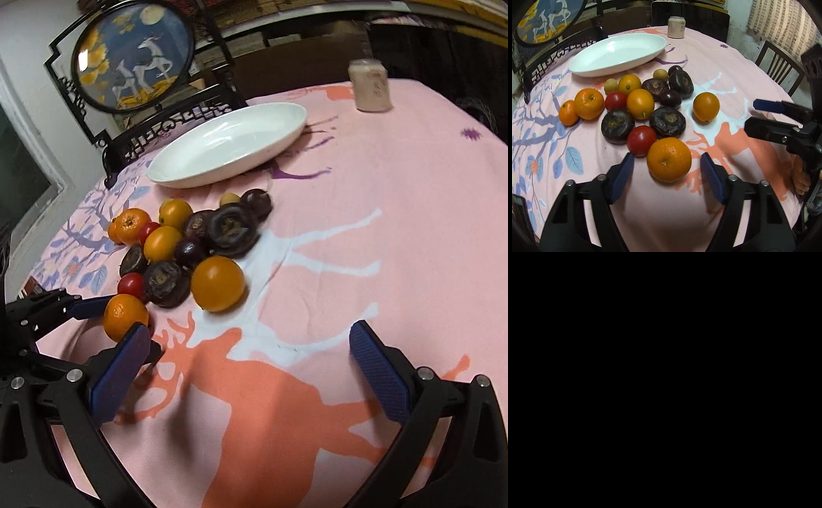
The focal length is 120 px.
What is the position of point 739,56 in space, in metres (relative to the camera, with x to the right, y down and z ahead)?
(0.241, -0.219, 0.296)

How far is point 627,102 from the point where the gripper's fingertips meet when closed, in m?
0.074

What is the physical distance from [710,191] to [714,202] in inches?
0.52

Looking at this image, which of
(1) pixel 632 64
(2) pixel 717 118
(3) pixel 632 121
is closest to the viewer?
(3) pixel 632 121

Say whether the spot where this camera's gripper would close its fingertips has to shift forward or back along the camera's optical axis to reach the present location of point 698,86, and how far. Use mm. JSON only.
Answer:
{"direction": "forward", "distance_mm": 62}

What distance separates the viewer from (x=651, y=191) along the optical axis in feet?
0.332

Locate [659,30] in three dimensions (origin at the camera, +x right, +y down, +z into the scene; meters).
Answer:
(-0.035, -0.445, 0.444)

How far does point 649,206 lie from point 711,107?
12.6 cm

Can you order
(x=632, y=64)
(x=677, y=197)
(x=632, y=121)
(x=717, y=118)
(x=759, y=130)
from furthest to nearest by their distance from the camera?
(x=632, y=64) → (x=717, y=118) → (x=632, y=121) → (x=677, y=197) → (x=759, y=130)

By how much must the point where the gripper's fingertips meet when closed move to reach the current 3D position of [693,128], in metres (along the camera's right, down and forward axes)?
(0.033, -0.028, 0.016)

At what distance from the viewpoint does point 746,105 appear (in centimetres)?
17.6

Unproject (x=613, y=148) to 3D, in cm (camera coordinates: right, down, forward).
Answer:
(-6.1, 2.9, 12.4)

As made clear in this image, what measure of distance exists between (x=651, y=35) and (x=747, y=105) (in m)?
0.324

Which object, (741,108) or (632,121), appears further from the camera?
(741,108)

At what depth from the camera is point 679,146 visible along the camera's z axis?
9.7 cm

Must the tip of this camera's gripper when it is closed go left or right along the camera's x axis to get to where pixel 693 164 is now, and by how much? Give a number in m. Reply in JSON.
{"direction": "right", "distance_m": 0.029}

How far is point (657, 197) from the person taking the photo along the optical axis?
9.8 cm

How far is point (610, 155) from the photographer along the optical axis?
4.69 inches

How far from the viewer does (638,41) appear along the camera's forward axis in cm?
29.7

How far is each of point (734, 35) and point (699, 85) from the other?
5.027ft

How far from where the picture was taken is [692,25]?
1.158m

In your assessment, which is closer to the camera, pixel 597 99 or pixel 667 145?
pixel 667 145

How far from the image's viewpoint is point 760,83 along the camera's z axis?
0.227 meters

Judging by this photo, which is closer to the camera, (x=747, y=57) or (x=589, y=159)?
(x=589, y=159)

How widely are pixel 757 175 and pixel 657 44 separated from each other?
1.148 ft

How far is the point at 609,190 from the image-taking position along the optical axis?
6.3 centimetres

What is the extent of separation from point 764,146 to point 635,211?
18.7cm
